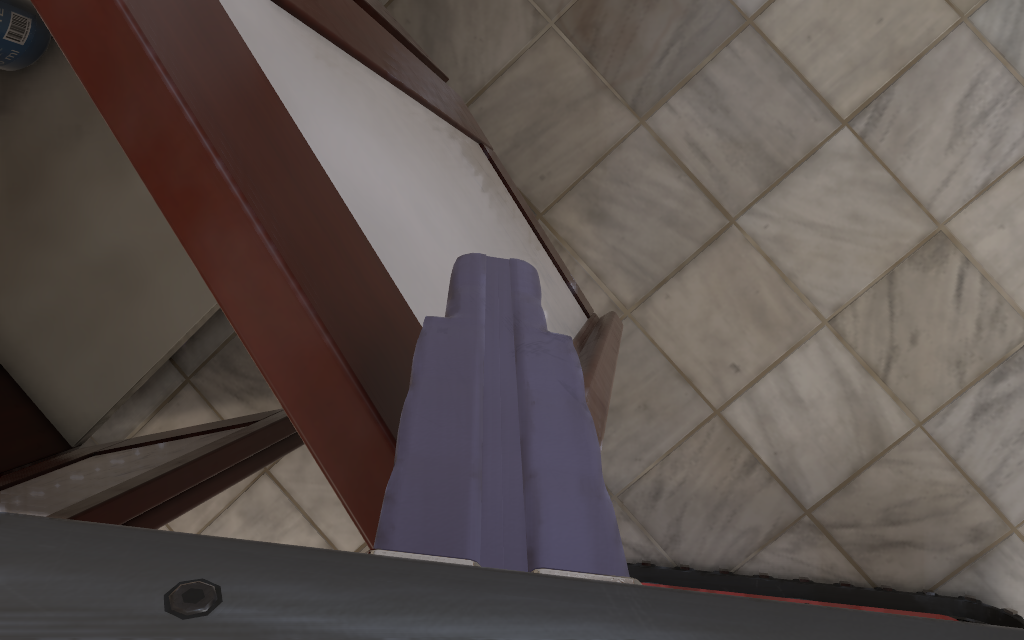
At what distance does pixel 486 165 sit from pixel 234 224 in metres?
0.550

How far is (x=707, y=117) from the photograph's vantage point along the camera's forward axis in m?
0.859

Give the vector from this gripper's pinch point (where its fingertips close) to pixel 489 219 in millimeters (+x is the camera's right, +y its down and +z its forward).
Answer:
(-10, -63, 334)

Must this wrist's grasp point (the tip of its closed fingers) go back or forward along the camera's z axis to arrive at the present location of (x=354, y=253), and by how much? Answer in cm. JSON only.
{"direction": "forward", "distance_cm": 2.2}

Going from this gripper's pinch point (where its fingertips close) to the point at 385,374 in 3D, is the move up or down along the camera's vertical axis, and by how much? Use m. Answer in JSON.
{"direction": "down", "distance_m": 0.019}

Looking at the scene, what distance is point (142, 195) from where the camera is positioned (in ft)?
2.898

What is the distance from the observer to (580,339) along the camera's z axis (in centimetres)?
58.6

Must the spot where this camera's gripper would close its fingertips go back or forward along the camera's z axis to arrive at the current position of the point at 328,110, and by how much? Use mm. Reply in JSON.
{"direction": "forward", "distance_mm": 104}

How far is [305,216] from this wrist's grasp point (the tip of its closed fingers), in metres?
0.054

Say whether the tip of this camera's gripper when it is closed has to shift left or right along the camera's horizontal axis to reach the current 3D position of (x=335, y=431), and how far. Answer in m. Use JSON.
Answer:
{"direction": "left", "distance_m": 0.035}

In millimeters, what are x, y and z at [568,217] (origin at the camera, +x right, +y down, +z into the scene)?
(63, -115, 891)

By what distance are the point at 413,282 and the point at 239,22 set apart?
10.6 cm

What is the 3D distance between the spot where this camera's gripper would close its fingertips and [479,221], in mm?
295

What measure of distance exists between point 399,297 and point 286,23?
6.16 inches

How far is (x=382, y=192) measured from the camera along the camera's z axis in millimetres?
316

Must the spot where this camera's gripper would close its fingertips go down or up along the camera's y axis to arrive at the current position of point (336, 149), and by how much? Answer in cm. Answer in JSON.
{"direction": "up", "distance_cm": 5.7}

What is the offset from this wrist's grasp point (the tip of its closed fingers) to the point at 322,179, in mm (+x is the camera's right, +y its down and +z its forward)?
(-52, -37, 34)

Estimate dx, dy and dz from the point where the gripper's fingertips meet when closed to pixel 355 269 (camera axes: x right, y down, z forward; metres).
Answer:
(-0.038, -0.009, 0.015)

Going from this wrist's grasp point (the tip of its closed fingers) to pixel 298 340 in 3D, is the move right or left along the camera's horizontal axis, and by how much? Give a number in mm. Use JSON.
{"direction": "left", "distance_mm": 43}

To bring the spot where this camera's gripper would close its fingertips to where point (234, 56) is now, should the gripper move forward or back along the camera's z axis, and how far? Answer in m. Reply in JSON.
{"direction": "forward", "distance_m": 0.025}
